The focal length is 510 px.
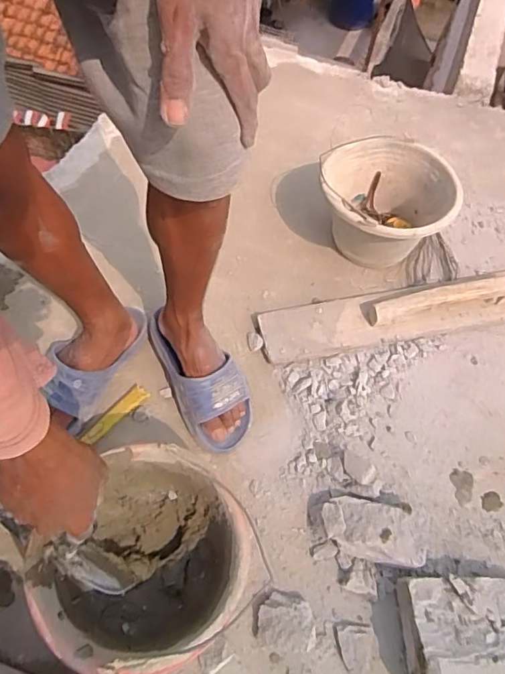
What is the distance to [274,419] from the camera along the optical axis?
842mm

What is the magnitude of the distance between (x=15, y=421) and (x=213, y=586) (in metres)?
0.40

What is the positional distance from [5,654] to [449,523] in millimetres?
643

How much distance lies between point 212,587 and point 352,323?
1.667 feet

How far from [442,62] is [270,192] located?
1654mm

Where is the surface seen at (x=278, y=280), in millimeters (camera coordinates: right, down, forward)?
(51, -111, 993)

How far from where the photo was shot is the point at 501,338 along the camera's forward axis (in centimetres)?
96.1

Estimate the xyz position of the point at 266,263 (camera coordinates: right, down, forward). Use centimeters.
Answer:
(2.9, -14.7, 101.2)

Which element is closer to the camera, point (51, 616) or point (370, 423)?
point (51, 616)

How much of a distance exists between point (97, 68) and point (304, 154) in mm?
788

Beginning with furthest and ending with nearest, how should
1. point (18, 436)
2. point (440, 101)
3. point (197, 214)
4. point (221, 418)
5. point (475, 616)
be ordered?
point (440, 101) > point (221, 418) > point (475, 616) > point (197, 214) > point (18, 436)

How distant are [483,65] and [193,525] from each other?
1.45 m

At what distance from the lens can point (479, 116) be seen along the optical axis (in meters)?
1.30

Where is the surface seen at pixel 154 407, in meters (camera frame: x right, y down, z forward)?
(-0.161, 0.116, 0.827)

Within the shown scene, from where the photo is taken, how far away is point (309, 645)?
649 millimetres

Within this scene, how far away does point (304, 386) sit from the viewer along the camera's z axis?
0.87 meters

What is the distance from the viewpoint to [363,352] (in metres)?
0.91

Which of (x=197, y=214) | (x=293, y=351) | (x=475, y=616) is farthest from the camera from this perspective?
(x=293, y=351)

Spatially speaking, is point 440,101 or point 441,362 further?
point 440,101

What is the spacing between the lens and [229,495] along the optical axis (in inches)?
24.32

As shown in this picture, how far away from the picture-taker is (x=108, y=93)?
447 mm

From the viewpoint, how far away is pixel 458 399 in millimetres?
889

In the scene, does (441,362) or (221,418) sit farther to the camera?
(441,362)
